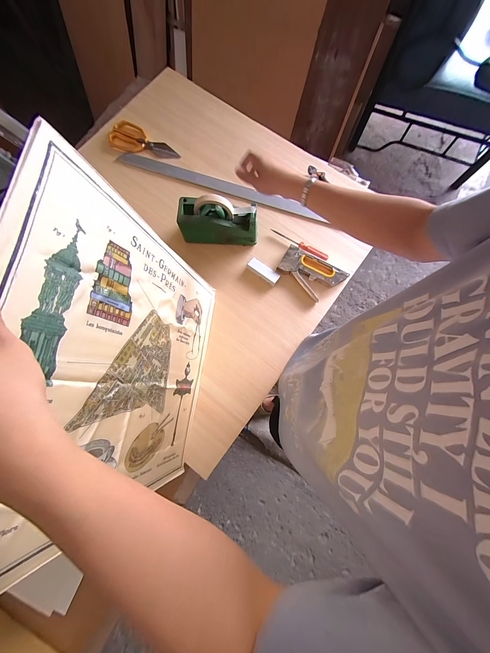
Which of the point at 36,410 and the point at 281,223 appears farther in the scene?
the point at 281,223

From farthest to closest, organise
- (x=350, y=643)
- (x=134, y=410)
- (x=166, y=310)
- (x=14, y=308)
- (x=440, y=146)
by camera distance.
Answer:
(x=440, y=146), (x=166, y=310), (x=134, y=410), (x=14, y=308), (x=350, y=643)

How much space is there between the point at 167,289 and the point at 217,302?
0.678 feet

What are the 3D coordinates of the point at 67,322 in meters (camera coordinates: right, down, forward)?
(-0.200, -0.005, 0.267)

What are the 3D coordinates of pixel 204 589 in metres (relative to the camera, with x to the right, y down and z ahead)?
(-0.031, 0.206, 0.186)

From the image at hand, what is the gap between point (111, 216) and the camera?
312mm

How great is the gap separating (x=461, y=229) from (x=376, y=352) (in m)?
0.174

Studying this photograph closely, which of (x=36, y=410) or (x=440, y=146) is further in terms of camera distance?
(x=440, y=146)

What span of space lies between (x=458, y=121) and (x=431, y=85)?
0.265 metres

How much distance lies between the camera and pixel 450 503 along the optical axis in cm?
17.0

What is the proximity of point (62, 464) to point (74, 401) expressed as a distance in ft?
0.483

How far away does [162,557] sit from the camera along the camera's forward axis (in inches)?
7.19

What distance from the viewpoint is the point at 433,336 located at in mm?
239

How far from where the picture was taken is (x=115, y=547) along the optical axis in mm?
170

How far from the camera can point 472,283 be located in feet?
0.720

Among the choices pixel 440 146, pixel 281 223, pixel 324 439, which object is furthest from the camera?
pixel 440 146

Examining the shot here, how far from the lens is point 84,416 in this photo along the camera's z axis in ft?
0.977

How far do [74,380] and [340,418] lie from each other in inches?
13.61

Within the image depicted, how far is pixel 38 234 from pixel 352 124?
1.927 meters

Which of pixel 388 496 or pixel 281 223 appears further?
pixel 281 223

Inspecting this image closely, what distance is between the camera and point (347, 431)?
30.8cm

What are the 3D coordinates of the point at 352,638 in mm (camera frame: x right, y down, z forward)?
(70, 203, 155)

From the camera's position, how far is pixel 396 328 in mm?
290
